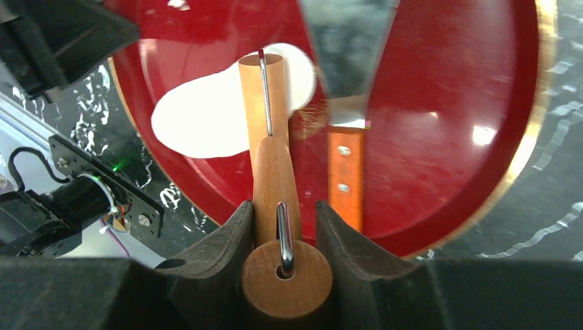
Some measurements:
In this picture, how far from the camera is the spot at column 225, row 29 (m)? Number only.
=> 0.217
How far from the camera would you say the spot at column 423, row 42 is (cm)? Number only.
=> 16.9
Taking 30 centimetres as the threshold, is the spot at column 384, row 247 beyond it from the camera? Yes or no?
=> no
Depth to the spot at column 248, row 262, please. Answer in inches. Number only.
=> 3.7
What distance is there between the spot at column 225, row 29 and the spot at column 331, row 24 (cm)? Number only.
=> 8.1
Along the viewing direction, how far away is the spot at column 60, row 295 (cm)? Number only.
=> 3.1
